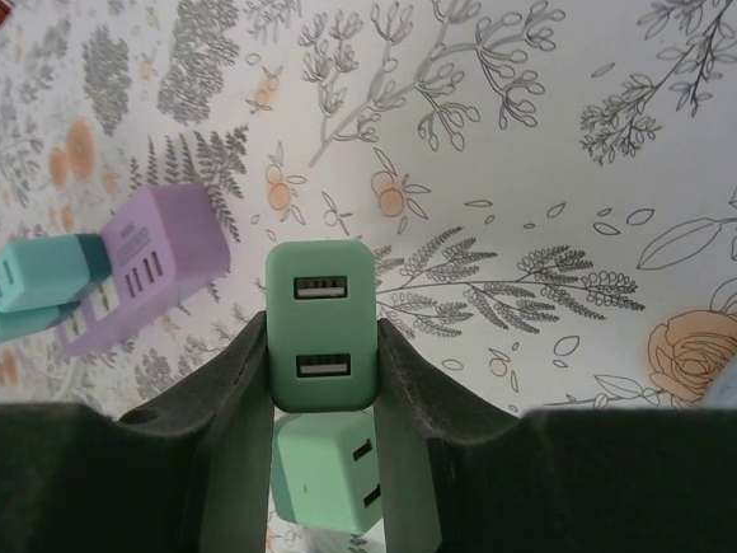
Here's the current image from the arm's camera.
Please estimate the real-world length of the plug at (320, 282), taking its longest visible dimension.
Roughly 0.039 m
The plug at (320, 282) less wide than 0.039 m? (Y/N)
Y
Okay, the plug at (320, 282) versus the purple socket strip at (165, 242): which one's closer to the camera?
The plug
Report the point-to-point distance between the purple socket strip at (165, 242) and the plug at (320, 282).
Roughly 0.133 m
